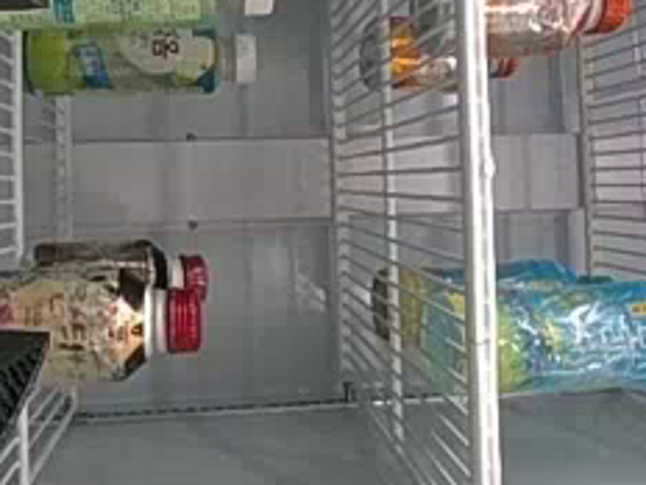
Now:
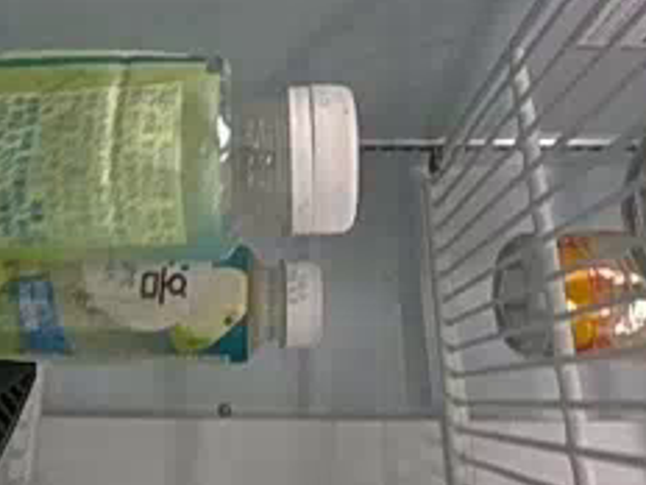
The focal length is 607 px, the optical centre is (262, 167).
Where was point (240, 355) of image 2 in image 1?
[210, 87]
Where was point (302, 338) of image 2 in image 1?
[244, 77]
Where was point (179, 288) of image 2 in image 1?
[174, 49]
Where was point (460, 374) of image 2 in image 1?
[341, 108]
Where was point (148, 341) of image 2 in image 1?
[158, 80]
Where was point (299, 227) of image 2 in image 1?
[247, 11]
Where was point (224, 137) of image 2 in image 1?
out of view
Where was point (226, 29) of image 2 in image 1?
out of view
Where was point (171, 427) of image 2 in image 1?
[157, 147]
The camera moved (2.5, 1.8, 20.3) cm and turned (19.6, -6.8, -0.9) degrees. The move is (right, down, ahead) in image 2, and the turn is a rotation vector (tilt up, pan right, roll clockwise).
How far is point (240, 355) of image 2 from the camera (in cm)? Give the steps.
In image 1: (210, 87)
Lens distortion: small
With the camera's turn undone = (210, 87) rotated by (-19.6, 6.8, 0.9) degrees = (282, 297)
Shift in y = 297 - 355 = -58 px
Pixels from centre = 297 - 167 = 130 px
Depth = (focal length · move down - pixels from centre · move ahead) / shift = (607 · 1.8 - 130 · 20.3) / (-58) = (1092.6 - 2639) / (-58) = -1546.4 / (-58) = 26.7 cm
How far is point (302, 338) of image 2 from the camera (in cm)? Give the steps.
In image 1: (244, 77)
Lens distortion: small
With the camera's turn undone = (244, 77) rotated by (-19.6, 6.8, 0.9) degrees = (317, 287)
Shift in y = 287 - 338 = -51 px
Pixels from centre = 287 - 167 = 120 px
Depth = (focal length · move down - pixels from centre · move ahead) / shift = (607 · 1.8 - 120 · 20.3) / (-51) = (1092.6 - 2436) / (-51) = -1343.4 / (-51) = 26.3 cm
